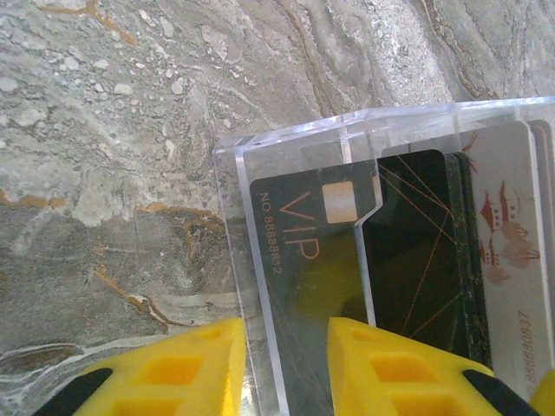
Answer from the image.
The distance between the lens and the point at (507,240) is 8.1 centimetres.
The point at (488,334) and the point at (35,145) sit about 12.0 centimetres from each other.
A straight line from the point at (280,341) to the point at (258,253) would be 3.0 centimetres long.
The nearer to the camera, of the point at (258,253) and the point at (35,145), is the point at (35,145).
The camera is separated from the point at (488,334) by 8.6 centimetres.
